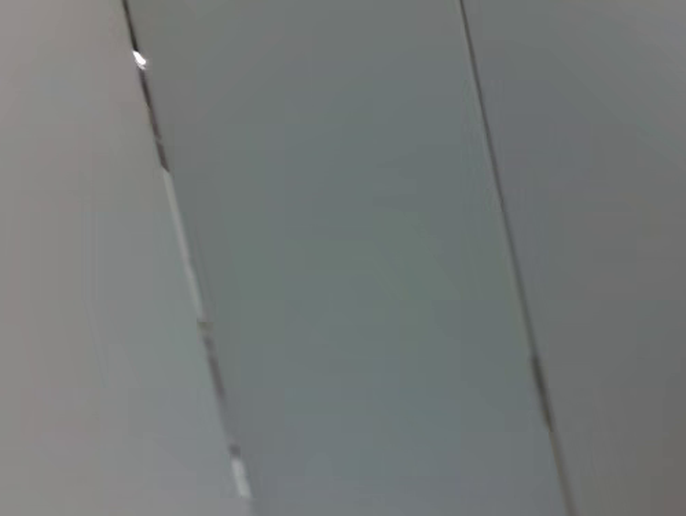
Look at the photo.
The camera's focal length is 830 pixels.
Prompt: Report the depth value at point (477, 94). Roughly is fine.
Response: 53 cm.

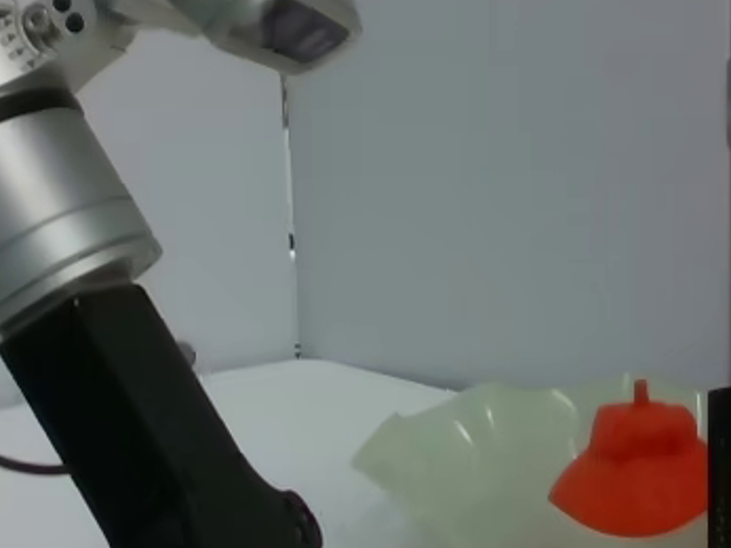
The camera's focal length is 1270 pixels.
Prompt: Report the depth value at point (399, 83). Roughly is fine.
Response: 91 cm.

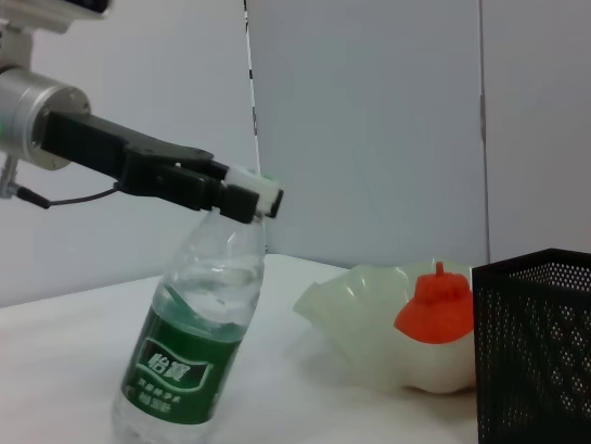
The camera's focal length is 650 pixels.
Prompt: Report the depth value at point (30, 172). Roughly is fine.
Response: 82 cm.

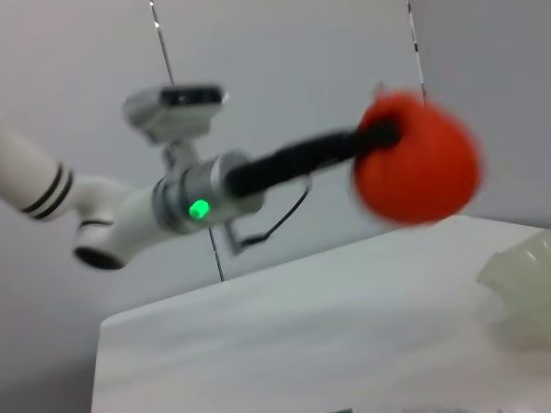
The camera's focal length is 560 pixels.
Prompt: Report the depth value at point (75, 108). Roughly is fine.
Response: 79 cm.

